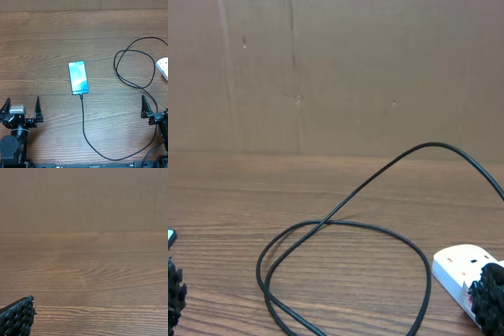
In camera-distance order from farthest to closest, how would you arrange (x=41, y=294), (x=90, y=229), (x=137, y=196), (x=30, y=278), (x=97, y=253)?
(x=90, y=229)
(x=137, y=196)
(x=97, y=253)
(x=30, y=278)
(x=41, y=294)

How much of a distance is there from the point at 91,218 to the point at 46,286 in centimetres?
33.3

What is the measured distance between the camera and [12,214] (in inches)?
25.36

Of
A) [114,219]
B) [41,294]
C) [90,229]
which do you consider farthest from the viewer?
[90,229]

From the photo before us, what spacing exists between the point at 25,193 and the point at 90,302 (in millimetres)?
483

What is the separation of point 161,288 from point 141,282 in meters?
0.05

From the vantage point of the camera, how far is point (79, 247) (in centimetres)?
51.9

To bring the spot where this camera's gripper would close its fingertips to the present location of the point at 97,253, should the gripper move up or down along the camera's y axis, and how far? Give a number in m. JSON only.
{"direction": "up", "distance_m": 0.029}

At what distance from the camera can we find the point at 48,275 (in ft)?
1.33

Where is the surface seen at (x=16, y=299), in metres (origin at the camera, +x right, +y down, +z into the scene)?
(-0.141, 0.101, 0.343)

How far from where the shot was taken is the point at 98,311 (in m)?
0.29

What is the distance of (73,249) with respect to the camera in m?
0.51

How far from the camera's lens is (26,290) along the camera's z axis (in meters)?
0.36

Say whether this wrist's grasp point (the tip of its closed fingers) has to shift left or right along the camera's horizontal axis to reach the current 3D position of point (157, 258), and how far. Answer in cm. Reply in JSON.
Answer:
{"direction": "right", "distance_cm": 19.8}

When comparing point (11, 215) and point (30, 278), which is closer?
point (30, 278)

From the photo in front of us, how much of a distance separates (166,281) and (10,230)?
0.62m

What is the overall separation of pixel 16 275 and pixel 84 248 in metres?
0.21

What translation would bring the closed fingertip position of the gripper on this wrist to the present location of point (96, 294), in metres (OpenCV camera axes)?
(0.015, 0.058, 0.230)

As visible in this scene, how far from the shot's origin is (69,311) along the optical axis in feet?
0.97

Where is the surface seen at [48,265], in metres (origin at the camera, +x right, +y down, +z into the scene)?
(-0.098, 0.037, 0.446)

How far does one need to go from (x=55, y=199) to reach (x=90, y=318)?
1.499ft

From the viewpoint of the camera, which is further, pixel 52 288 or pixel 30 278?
pixel 30 278

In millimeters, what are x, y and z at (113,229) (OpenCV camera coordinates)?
(119, -90, 604)

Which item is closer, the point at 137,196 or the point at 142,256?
the point at 142,256

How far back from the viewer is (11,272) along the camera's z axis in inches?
17.03

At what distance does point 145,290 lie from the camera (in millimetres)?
314

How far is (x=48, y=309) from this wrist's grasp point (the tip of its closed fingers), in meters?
0.24
